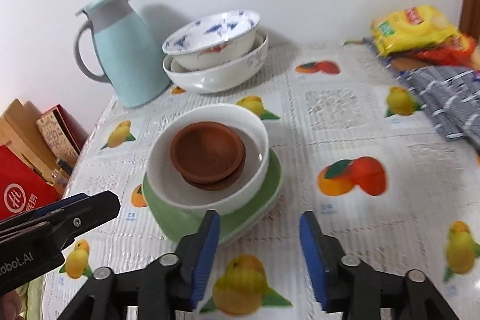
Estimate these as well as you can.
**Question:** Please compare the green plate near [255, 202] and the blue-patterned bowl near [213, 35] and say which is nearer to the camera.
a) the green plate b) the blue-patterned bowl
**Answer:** a)

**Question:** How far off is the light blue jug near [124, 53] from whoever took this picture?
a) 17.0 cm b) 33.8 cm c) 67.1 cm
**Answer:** b)

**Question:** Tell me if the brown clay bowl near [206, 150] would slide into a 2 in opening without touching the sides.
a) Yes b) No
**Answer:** b)

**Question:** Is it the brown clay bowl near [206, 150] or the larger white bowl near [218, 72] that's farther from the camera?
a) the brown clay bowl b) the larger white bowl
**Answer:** b)

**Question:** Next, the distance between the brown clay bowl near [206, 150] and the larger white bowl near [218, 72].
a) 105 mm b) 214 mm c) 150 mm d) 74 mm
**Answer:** c)

